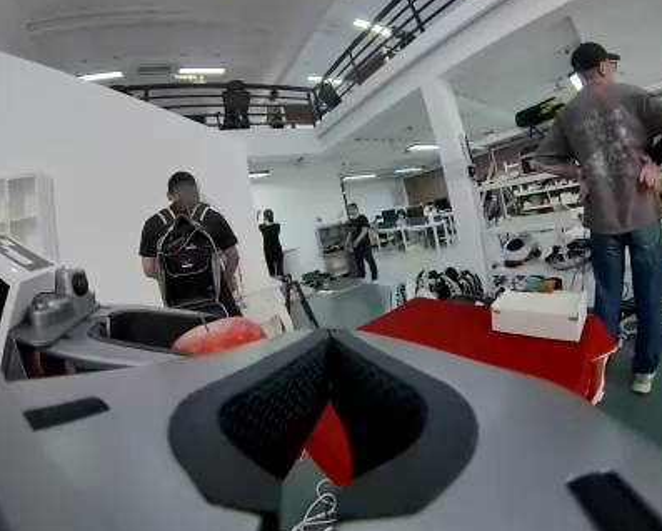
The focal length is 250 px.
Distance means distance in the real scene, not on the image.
how far is it the spot at pixel (269, 329) to the spot at pixel (559, 102)
Tell me briefly.
About 2.92 m, straight-line.
What's the straight distance from the spot at pixel (382, 291) over to the spot at pixel (564, 224)? Tell me briefly.
roughly 2.64 m
I'd like the distance from the camera to the spot at pixel (532, 359). Tell me briefly.
0.51 m.
Is the spot at pixel (422, 139) more remote from the camera than the spot at pixel (559, 102)?
yes
